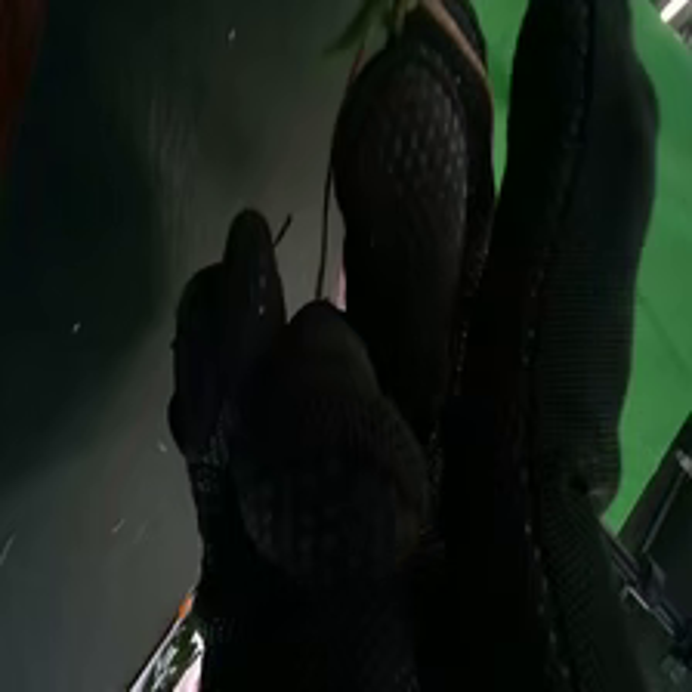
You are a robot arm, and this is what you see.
Relative to the camera, is the point at (4, 424) farther off than the point at (63, 628)?
=> No
The point at (97, 254) — depth?
=> 9.7 cm
What's the depth to the point at (44, 338)?
=> 9.5 cm
I'd like to know the distance between the point at (4, 424) and the point at (35, 511).
=> 2.7 cm
If I'm looking through this camera, how far away is the point at (35, 511)?
=> 11.3 cm
Are the camera and the point at (10, 421) separated by more than 7 cm?
=> Yes
